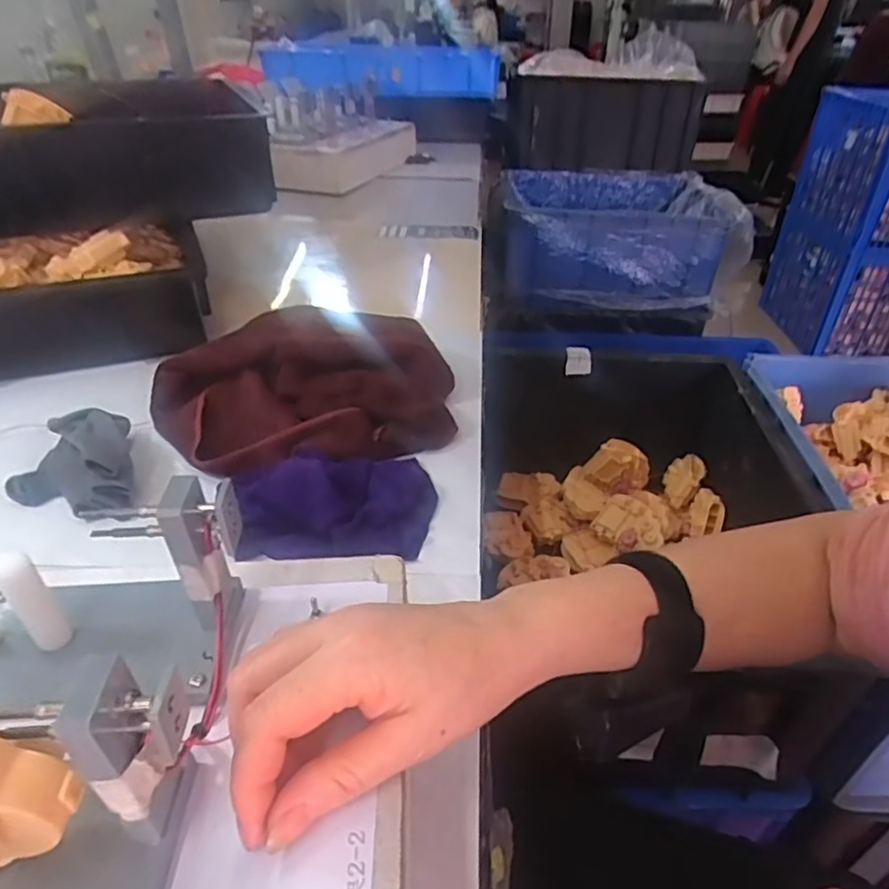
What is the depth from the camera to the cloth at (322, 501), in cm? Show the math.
Edges: (236, 505), (437, 507)
True size across the line of sight ~ 15.2 cm
Size in the image = sqrt((437 - 236)**2 + (507 - 505)**2) = 201 px
Focal length ~ 630 px
Distance from the camera = focal length * true size / size in the image = 630 * 15.2 / 201 = 47.6 cm
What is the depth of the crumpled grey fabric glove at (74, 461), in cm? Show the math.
Edges: (5, 483), (134, 482)
True size across the line of sight ~ 10.1 cm
Size in the image = sqrt((134 - 5)**2 + (483 - 482)**2) = 129 px
Distance from the camera = focal length * true size / size in the image = 630 * 10.1 / 129 = 49.3 cm
